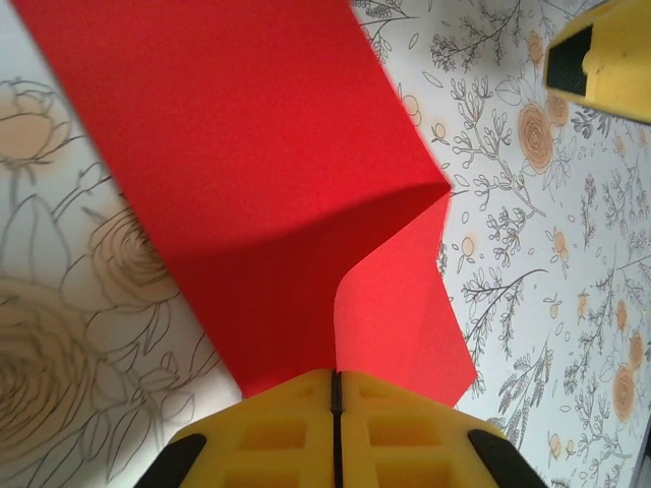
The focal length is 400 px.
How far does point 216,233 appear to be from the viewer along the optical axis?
113 millimetres

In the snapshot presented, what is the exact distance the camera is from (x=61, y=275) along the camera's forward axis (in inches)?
3.63

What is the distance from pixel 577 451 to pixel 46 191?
0.972 feet

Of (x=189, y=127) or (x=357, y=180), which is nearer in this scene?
(x=189, y=127)

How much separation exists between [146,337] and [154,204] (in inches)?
1.36

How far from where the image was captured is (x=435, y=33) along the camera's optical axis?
18.1 centimetres

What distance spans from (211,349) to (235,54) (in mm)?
88

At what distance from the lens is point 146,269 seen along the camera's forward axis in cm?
10.3

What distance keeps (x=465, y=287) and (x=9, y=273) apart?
0.17m

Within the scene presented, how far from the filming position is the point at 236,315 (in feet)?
0.38

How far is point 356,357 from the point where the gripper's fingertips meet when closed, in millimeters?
47

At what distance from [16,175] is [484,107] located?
19.6 cm

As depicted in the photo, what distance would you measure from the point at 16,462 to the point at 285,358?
2.62 inches

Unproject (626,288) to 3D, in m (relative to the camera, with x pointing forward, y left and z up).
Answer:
(0.302, -0.229, -0.034)

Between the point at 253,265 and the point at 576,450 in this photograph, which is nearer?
the point at 253,265

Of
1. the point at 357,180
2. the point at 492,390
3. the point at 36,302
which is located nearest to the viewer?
the point at 36,302

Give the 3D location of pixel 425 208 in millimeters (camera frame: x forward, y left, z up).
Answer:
(165, -40, 15)

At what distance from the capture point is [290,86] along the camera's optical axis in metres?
0.13

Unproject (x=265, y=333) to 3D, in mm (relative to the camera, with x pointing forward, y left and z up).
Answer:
(119, 19, -27)

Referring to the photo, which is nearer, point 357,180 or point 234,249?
point 234,249

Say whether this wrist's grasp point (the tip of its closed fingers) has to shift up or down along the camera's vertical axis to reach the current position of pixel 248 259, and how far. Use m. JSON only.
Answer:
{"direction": "up", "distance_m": 0.030}

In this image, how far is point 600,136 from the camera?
29.0 cm

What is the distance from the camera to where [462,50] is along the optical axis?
0.19 metres

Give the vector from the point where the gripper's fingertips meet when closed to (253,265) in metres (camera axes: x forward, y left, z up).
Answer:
(0.025, 0.024, 0.028)

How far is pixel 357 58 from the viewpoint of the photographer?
0.486 ft

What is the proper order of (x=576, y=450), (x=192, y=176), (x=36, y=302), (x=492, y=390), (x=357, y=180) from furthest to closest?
(x=576, y=450)
(x=492, y=390)
(x=357, y=180)
(x=192, y=176)
(x=36, y=302)

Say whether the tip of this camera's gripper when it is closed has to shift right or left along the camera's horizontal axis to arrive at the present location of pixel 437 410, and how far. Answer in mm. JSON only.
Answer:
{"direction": "right", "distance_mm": 17}
